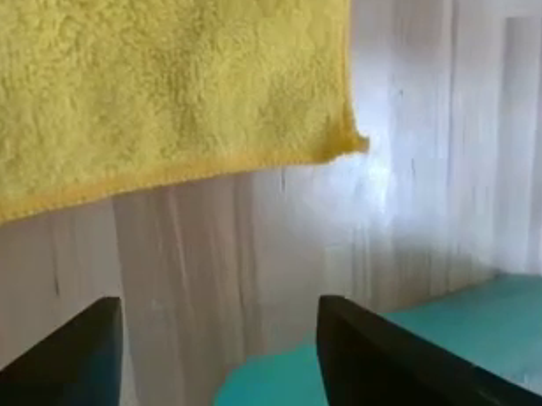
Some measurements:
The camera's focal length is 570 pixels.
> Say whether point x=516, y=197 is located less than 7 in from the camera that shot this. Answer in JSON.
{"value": false}
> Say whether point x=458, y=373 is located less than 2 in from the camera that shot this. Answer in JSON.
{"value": false}
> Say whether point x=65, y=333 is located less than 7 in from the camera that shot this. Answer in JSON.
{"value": true}
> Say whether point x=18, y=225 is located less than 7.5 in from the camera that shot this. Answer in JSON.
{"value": true}
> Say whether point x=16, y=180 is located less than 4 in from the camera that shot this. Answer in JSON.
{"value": false}
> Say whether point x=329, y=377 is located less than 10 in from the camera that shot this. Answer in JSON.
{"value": true}
